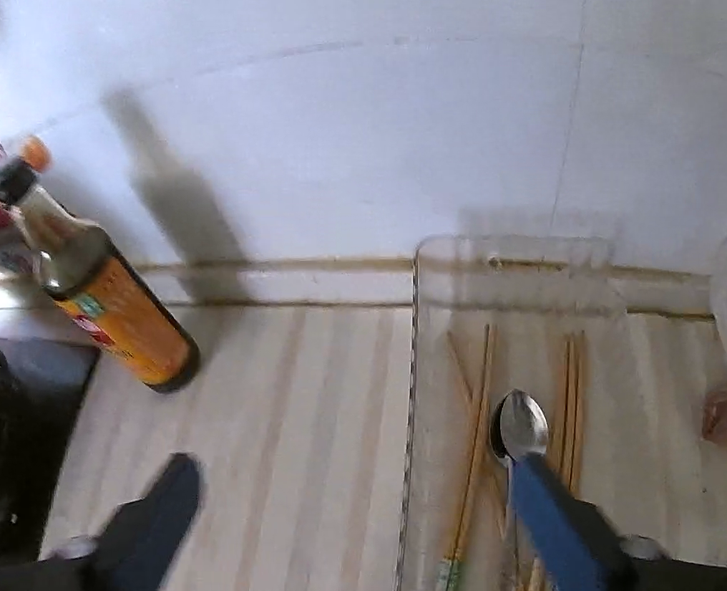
<question>Give the depth of the spot at pixel 125,246 relative to the camera. I need it in cm. Roughly is fine. Answer in a sentence.</question>
<answer>The spot at pixel 125,246 sits about 38 centimetres away.</answer>
<question>Estimate the true distance between the spot at pixel 469,527 and the spot at pixel 125,246. I need it in cm. Roughly is fine. Tell me briefly.</question>
<answer>Approximately 39 centimetres.</answer>
<question>Is the spot at pixel 237,38 located more distant from the camera compared to the spot at pixel 469,527? Yes or no?</question>
<answer>No.</answer>
